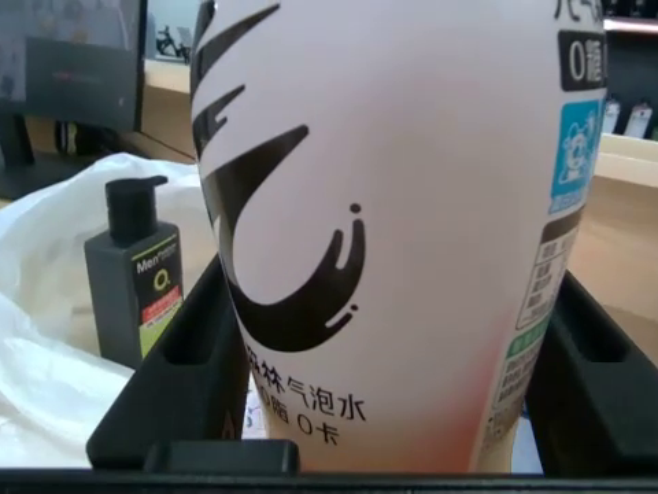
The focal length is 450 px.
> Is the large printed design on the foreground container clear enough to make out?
Yes, its bold dark strokes stand out clearly against the pale background.
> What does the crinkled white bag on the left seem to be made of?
thin plastic
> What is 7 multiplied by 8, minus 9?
47
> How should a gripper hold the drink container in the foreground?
Grip it firmly by the sides, but without squeezing hard enough to dent it.
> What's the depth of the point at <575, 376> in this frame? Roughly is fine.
8 cm.
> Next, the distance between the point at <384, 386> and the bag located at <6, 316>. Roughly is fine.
31 cm.
